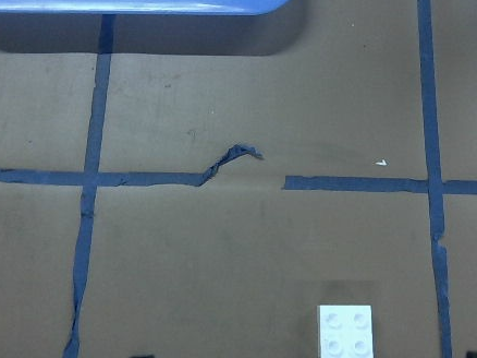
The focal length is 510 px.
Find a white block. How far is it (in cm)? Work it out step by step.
Position in the image: (344, 324)
Endpoints: (319, 332), (371, 332)
Size in pixels = 371 - 319 = 52 px
Physical size ≈ 3.2 cm
Distance from the camera = focal length × physical size / size in pixels = 510 × 3.2 / 52 = 31.4 cm
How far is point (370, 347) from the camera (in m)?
0.307
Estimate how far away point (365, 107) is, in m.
0.366
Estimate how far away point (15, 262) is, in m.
0.339
